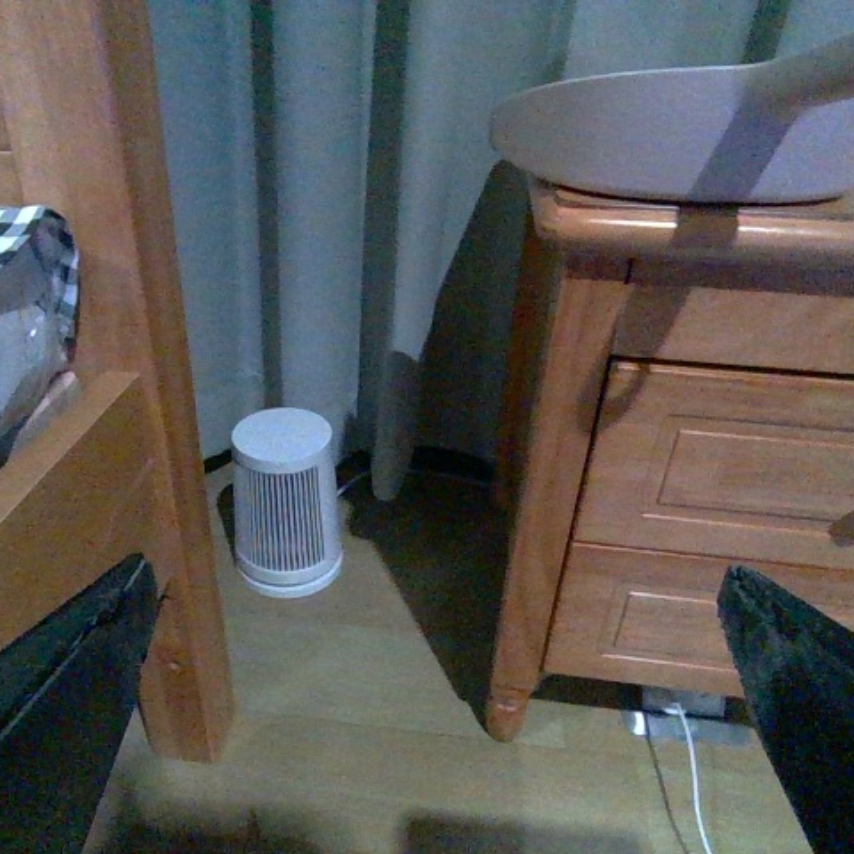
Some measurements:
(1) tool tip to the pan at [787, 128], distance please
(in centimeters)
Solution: 33.8
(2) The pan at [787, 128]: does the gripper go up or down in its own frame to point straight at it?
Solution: up
